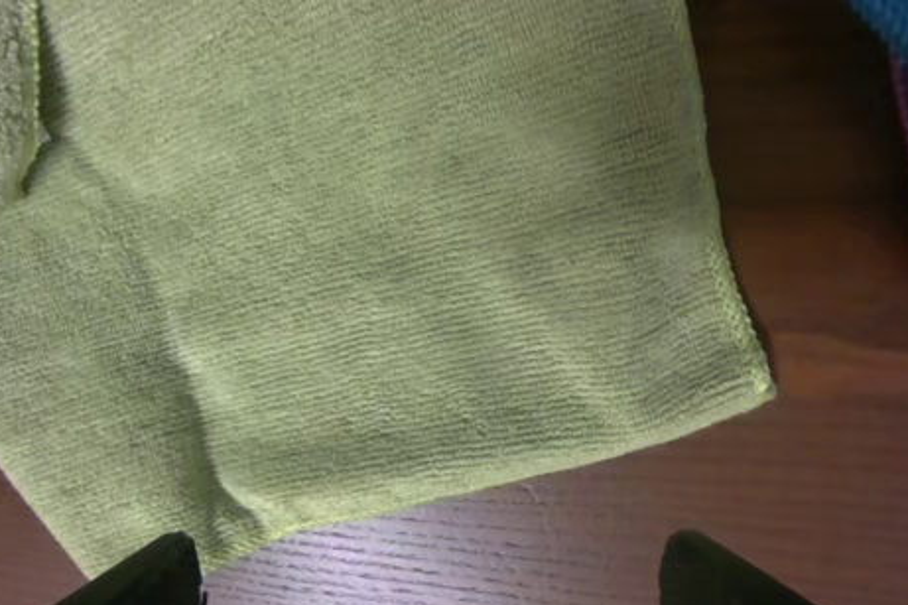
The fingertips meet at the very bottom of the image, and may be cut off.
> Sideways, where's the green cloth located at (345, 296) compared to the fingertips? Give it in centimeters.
left 2.1 centimeters
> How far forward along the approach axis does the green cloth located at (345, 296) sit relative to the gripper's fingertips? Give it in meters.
0.089 meters
